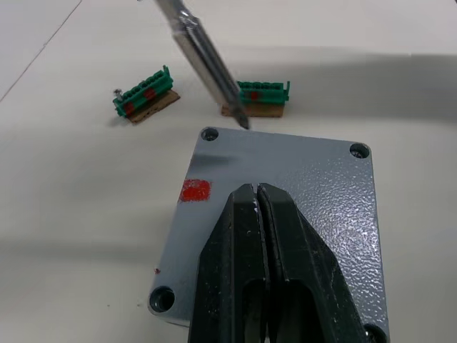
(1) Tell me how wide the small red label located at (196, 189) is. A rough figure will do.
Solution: Approx. 0.01 m
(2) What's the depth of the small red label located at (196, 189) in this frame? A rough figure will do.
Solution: Approx. 0.11 m
